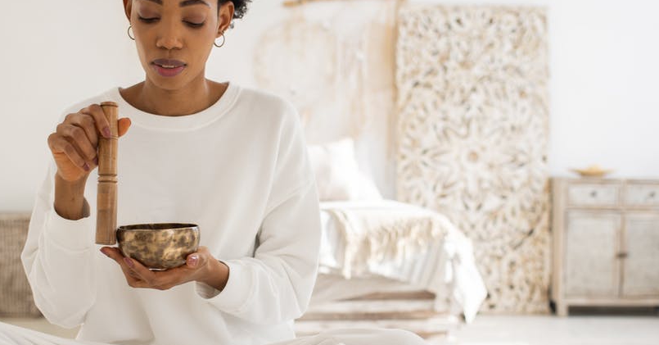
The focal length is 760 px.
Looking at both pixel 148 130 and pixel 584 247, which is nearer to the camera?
pixel 148 130

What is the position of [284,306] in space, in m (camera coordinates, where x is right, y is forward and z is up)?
(-0.10, 1.60, -0.28)

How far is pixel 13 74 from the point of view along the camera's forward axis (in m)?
4.78

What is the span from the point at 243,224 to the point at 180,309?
0.74 feet

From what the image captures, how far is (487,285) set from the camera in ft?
16.0

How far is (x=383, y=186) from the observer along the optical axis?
16.4 feet

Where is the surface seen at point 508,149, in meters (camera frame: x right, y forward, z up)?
(1.15, 4.91, 0.15)

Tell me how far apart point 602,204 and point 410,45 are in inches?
61.0

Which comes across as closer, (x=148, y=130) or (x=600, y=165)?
(x=148, y=130)

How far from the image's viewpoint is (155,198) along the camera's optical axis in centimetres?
160

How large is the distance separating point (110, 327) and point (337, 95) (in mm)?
3535

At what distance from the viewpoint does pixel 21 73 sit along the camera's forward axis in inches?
188

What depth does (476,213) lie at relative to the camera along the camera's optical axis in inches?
193

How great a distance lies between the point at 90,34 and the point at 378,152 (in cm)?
200

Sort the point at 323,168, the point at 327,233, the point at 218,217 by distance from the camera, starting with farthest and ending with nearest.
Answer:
the point at 323,168 → the point at 327,233 → the point at 218,217

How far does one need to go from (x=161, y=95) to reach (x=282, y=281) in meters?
0.50

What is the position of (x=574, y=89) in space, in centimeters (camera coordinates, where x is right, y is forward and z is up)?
(160, 503, 54)

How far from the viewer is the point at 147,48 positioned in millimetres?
1531

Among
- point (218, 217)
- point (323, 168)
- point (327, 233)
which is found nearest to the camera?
point (218, 217)

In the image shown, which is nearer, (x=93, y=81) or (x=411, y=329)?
(x=411, y=329)

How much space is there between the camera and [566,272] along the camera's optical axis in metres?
4.67

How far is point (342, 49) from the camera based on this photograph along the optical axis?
5002 mm

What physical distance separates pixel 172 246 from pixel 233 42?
12.5 ft
